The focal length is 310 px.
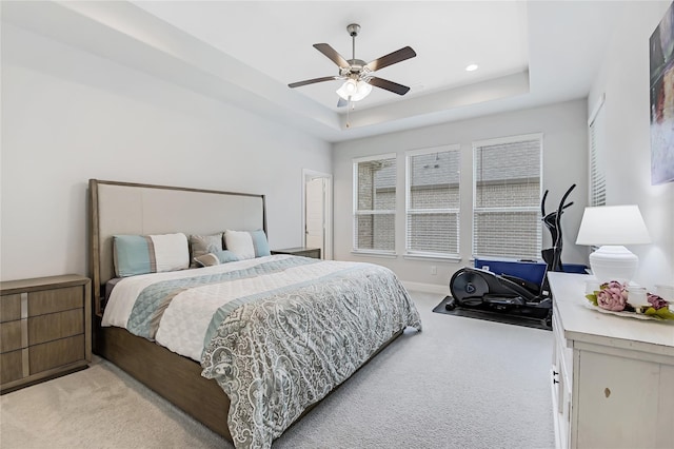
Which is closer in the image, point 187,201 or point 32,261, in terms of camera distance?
point 32,261

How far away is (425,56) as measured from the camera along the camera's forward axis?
345 cm

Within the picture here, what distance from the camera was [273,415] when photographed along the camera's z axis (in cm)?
158

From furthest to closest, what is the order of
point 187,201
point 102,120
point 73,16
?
point 187,201 > point 102,120 > point 73,16

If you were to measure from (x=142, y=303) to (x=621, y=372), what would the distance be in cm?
263

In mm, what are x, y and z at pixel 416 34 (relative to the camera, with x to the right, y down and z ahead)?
(780, -1866, 3037)

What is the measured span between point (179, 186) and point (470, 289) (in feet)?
12.3

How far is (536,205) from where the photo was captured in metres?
4.29

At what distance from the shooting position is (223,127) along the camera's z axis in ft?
13.5

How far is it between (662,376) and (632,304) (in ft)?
0.98

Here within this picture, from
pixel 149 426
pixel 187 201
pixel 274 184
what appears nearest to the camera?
pixel 149 426

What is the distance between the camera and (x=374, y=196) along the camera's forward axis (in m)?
5.77

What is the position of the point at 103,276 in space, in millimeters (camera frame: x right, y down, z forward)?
(-2129, 476, 2824)

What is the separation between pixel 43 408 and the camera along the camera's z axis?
1.97 metres

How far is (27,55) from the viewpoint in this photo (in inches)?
101

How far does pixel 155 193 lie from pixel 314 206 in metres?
3.67

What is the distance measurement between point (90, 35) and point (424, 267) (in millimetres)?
4924

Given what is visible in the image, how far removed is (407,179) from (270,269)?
10.4 feet

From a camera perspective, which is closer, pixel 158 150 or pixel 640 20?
pixel 640 20

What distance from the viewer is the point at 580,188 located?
3.97 metres

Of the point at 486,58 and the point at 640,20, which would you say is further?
the point at 486,58

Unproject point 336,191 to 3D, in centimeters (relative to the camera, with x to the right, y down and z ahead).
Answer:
(-1, -65, 611)

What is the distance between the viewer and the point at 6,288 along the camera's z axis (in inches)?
84.3
